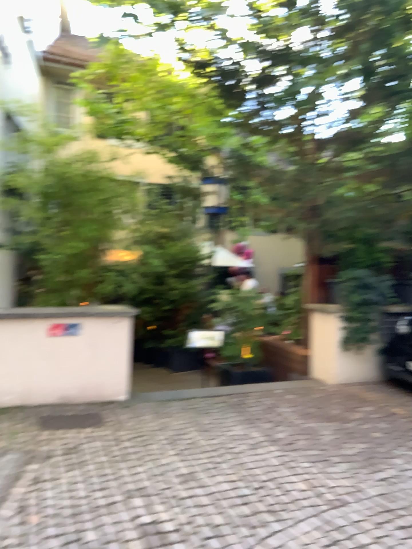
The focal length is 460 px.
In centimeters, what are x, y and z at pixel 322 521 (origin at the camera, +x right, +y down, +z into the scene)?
(67, 146, 266)

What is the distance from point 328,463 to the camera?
344cm

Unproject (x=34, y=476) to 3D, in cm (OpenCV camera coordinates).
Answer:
(-108, 131, 292)

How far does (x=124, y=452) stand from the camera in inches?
133

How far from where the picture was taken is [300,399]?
4902mm

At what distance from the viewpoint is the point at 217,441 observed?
3689 mm

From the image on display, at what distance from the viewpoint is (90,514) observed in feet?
8.34

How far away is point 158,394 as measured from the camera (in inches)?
188

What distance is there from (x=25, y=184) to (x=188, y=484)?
3.31 m

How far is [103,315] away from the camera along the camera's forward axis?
4566 millimetres

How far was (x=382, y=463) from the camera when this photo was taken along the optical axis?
11.5ft

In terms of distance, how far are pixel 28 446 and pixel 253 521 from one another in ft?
5.69

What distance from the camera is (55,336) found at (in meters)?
4.37

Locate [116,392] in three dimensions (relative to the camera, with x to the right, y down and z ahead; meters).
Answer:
(-0.89, 1.23, 4.59)

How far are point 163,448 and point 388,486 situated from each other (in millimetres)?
1604
